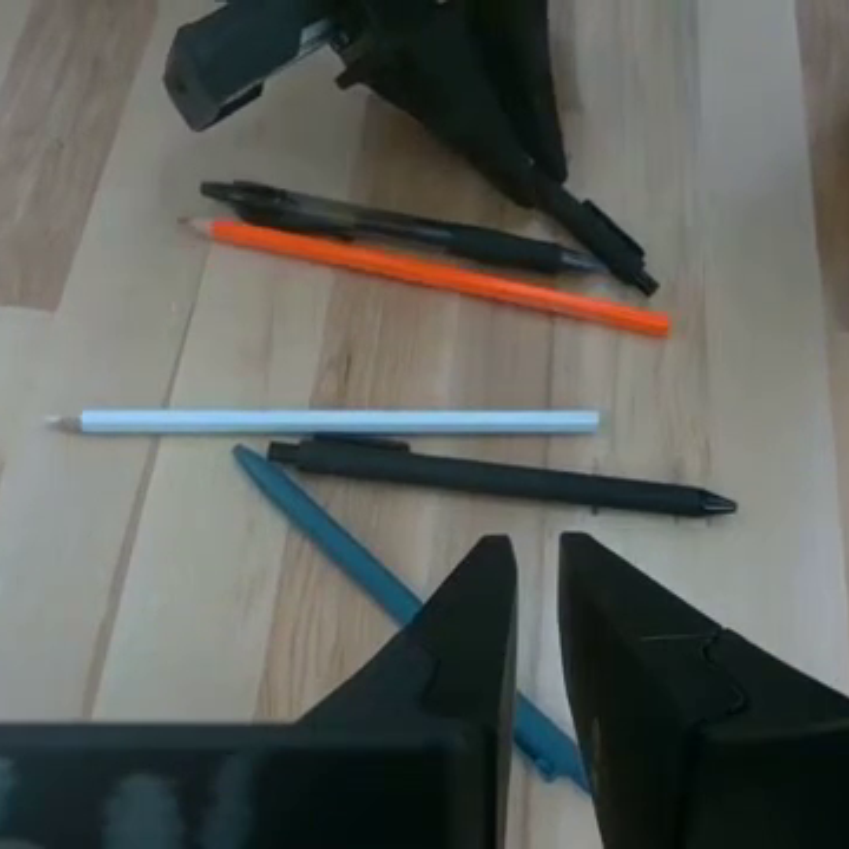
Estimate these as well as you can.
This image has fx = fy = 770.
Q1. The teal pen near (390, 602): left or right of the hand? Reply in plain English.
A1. From what I can see, left.

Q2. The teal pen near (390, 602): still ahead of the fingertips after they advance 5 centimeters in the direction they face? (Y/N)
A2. Y

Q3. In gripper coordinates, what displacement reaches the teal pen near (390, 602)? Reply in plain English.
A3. You'd move 3.2 centimeters to the left, 7.0 centimeters down and 9.5 centimeters forward.

